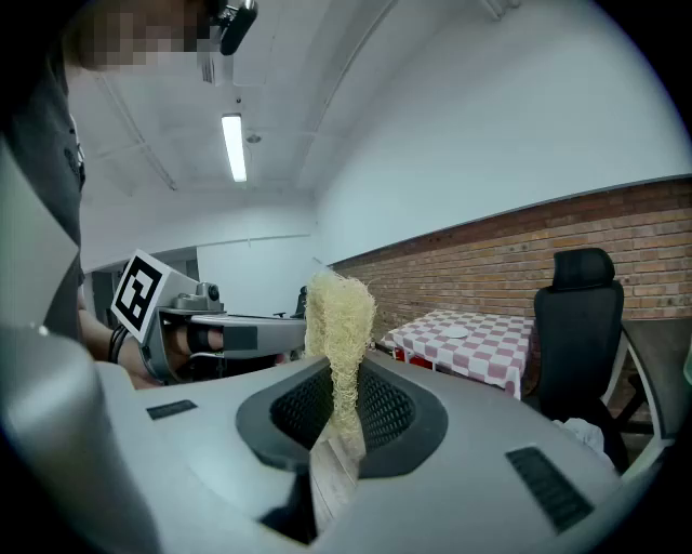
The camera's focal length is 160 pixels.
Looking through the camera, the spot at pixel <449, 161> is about 3 ft away.
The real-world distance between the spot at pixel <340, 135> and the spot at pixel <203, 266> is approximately 10 ft.
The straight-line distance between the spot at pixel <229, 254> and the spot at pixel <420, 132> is 11 ft.
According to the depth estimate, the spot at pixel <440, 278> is 4 ft from the camera.
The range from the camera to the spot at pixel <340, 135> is 6 ft.
